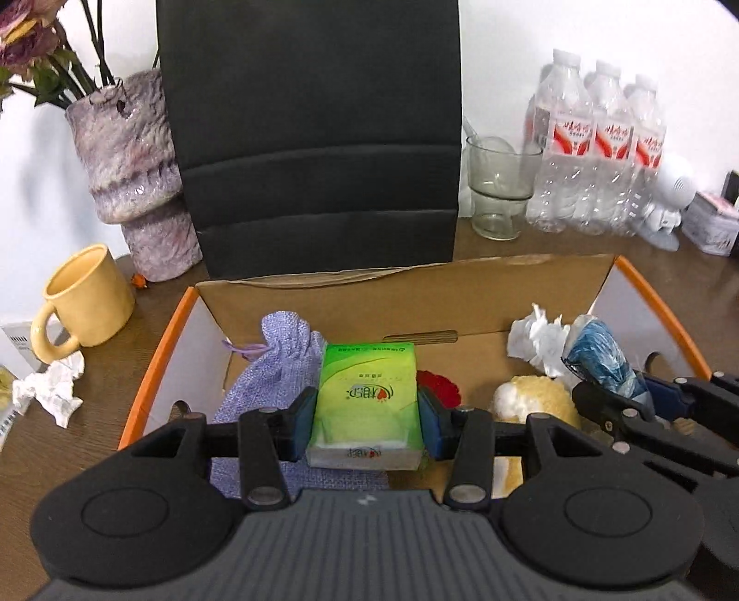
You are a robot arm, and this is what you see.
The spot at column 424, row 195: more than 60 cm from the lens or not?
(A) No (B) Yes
(A)
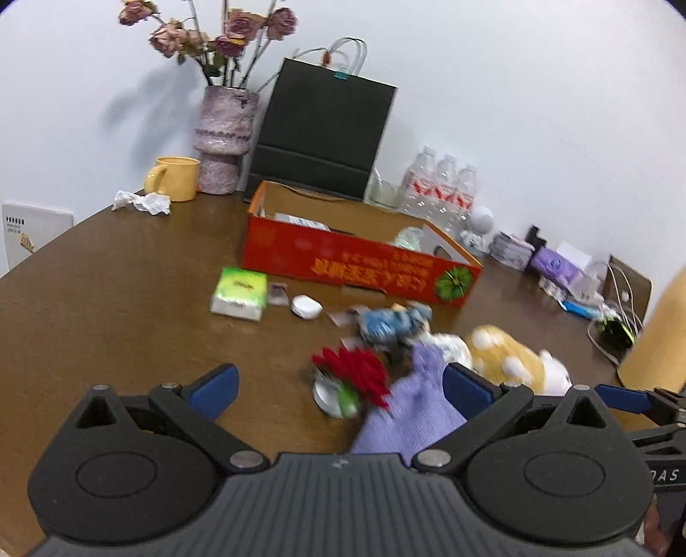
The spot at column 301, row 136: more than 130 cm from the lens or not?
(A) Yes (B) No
(B)
